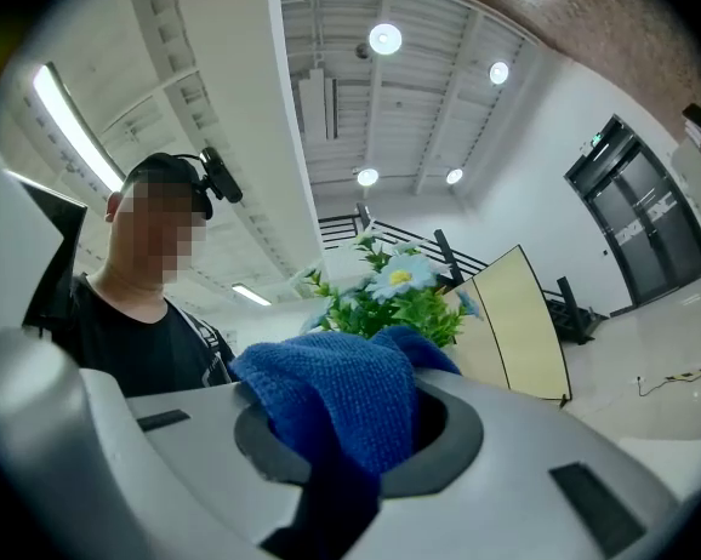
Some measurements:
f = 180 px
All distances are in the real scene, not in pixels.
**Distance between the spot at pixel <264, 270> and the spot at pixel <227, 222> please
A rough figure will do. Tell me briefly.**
Estimated: 1.4 m.

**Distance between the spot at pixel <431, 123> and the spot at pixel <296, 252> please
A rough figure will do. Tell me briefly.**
Estimated: 5.1 m.

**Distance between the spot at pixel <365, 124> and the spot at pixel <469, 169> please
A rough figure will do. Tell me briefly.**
Estimated: 3.9 m.

